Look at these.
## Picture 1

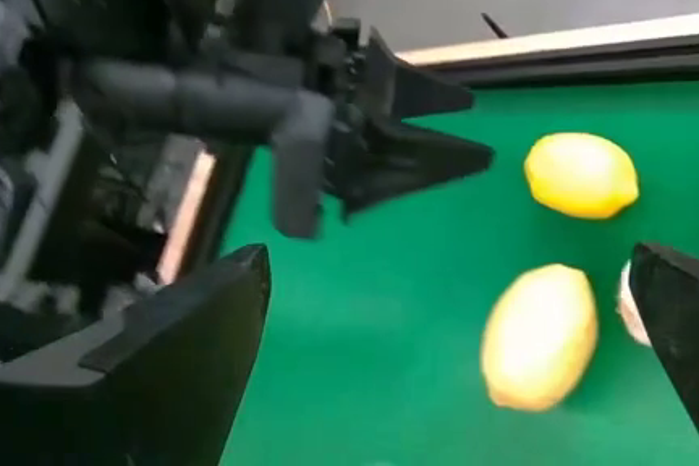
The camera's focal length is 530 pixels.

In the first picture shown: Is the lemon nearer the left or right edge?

Right.

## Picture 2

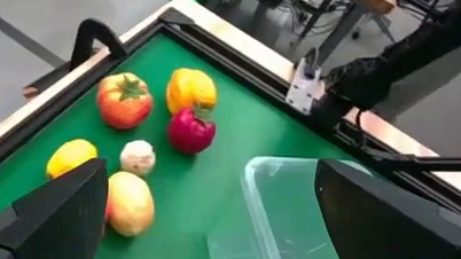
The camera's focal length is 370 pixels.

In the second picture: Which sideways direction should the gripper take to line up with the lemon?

Left.

